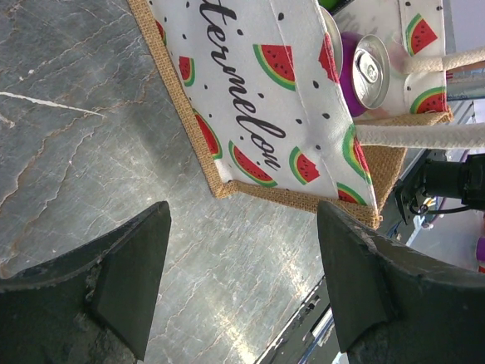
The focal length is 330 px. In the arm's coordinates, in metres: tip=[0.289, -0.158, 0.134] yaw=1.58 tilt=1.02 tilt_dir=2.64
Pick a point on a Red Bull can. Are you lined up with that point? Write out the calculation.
Red Bull can: pixel (480, 81)
Going straight down, the gripper lands at: (139, 184)
Gap right in the image ≈ 0.405 m
Gap up in the image ≈ 0.111 m
Image right, in the arm's axes = (cos(yaw), sin(yaw)) = (cos(1.58), sin(1.58)) = (-0.009, 1.000)
Image up, in the arm's axes = (-sin(yaw), cos(yaw)) = (-1.000, -0.009)
Move = gap right * image right + gap up * image up = 0.405 * (-0.009, 1.000) + 0.111 * (-1.000, -0.009) = (-0.115, 0.404) m
New position = tip + move = (0.289, -0.158) + (-0.115, 0.404) = (0.174, 0.246) m
Length of the move = sqrt((-0.115)^2 + 0.404^2) = 0.420 m
Lined up (within 0.02 m)? 0.420 >= 0.02, so no
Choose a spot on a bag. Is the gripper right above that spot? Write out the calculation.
Bag: pixel (253, 87)
Going straight down, the gripper lands at: (139, 184)
Gap right in the image ≈ 0.035 m
Gap up in the image ≈ 0.063 m
Image right, in the arm's axes = (cos(yaw), sin(yaw)) = (cos(1.58), sin(1.58)) = (-0.009, 1.000)
Image up, in the arm's axes = (-sin(yaw), cos(yaw)) = (-1.000, -0.009)
Move = gap right * image right + gap up * image up = 0.035 * (-0.009, 1.000) + 0.063 * (-1.000, -0.009) = (-0.063, 0.034) m
New position = tip + move = (0.289, -0.158) + (-0.063, 0.034) = (0.226, -0.124) m
Length of the move = sqrt((-0.063)^2 + 0.034^2) = 0.072 m
Lined up (within 0.02 m)? 0.072 >= 0.02, so no
